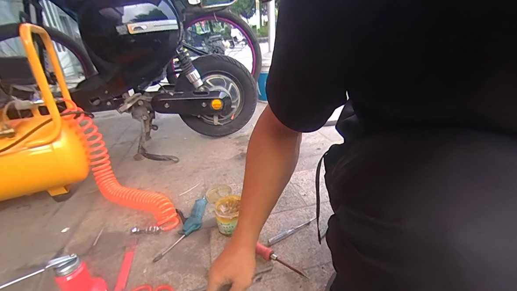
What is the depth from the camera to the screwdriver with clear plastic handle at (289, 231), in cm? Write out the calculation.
Opposite edges: (267, 244), (315, 218)
True size parallel to the image plane ≈ 14.6 cm
Apparent size = √((315 − 267)² + (244 − 218)²) = 55 px
Focal length ≈ 250 px
Distance from the camera = focal length × true size / apparent size = 250 × 14.6 / 55 = 66.4 cm
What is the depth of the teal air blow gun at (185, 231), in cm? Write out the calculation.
Opposite edges: (203, 196), (156, 261)
True size parallel to the image plane ≈ 22.7 cm
Apparent size = √((203 − 156)² + (261 − 196)²) = 80 px
Distance from the camera = focal length × true size / apparent size = 250 × 22.7 / 80 = 70.9 cm
